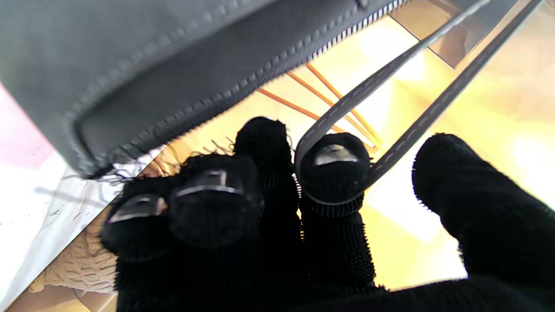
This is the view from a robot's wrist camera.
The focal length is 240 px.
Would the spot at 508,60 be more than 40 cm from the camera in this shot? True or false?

true

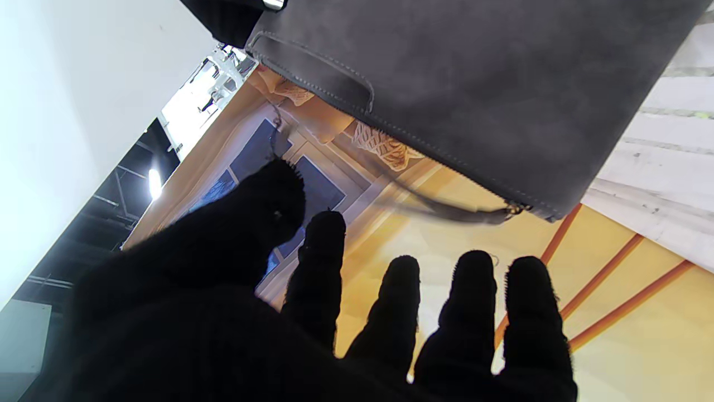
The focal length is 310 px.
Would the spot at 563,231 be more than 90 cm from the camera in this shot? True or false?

false

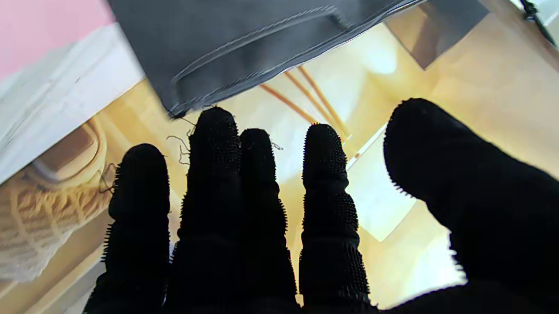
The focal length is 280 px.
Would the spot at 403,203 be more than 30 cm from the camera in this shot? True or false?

true

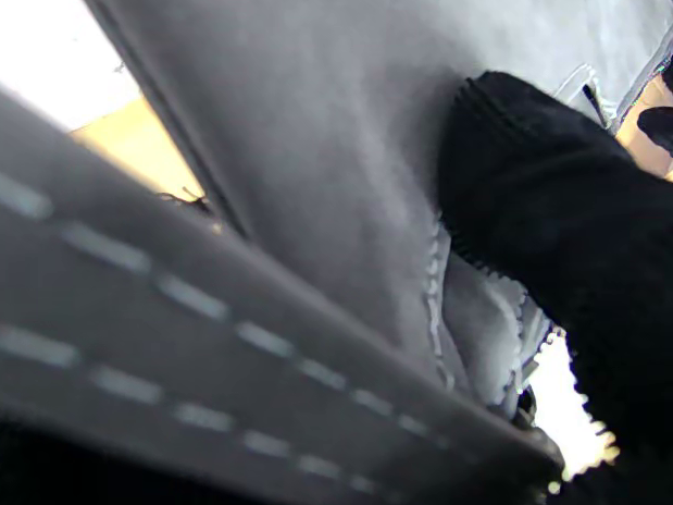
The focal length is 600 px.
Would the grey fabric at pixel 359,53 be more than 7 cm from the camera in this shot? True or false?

true

